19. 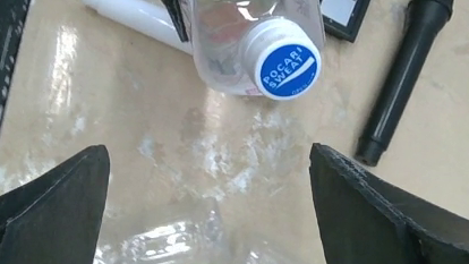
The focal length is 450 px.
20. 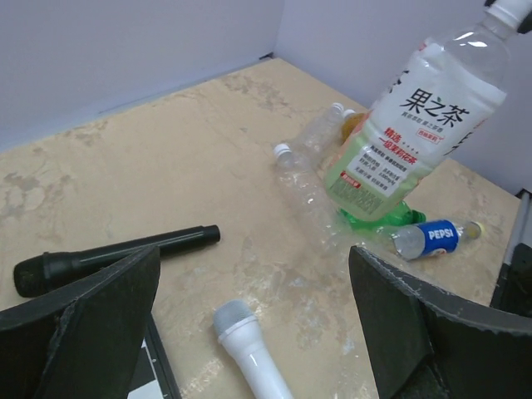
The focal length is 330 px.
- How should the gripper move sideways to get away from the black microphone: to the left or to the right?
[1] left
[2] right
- 2
